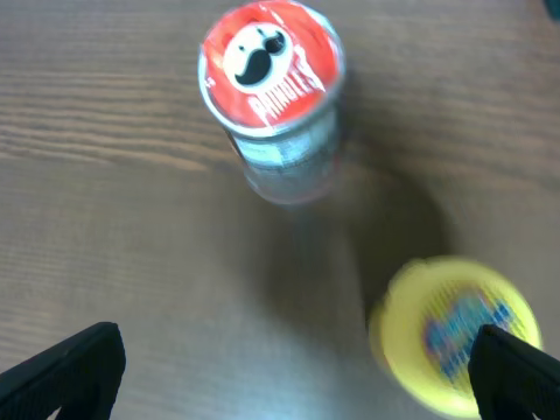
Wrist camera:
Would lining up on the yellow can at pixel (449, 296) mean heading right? Yes.
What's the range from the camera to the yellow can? 5.5 inches.
